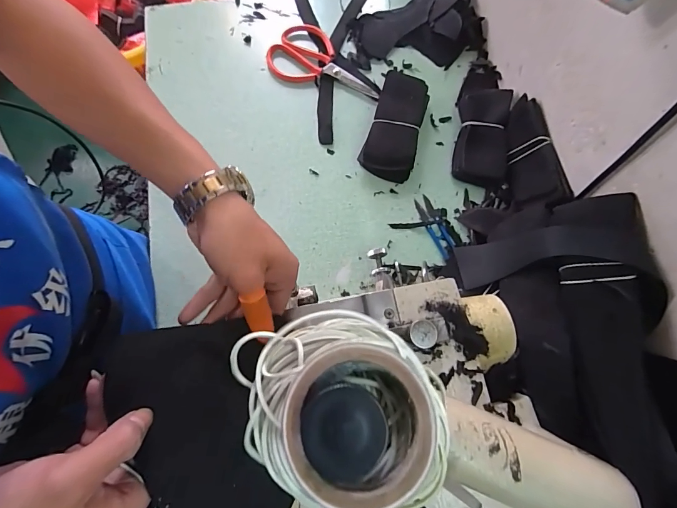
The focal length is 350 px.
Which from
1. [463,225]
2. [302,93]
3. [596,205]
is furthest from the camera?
[302,93]

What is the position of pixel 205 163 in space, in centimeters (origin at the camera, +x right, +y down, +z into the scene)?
(-10.0, -6.9, 26.6)

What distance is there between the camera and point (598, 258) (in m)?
0.340

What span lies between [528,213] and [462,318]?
18.4 cm

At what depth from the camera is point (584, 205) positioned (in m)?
0.362

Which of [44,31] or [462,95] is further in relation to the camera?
[462,95]

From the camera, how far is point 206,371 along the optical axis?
0.923ft

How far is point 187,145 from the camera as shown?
267mm

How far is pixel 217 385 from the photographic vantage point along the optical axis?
0.278m

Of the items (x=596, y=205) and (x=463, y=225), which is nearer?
(x=596, y=205)

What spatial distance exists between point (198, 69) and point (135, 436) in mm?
530

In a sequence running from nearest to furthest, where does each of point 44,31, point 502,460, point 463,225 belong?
1. point 502,460
2. point 44,31
3. point 463,225

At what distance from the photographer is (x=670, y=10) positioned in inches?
11.22

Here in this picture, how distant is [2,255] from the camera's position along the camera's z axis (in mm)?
221

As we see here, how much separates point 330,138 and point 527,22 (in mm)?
307

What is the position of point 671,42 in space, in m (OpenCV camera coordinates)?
(0.278, -0.177, 0.289)

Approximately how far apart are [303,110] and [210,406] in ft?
1.406

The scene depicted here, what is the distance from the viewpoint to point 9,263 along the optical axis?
0.226 meters

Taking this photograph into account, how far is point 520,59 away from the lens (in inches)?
19.49

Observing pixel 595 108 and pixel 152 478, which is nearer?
pixel 152 478

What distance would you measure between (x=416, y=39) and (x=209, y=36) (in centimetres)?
33.5

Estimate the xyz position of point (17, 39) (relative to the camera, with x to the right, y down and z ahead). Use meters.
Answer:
(-0.215, -0.144, 0.237)

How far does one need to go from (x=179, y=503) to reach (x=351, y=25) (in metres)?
0.641
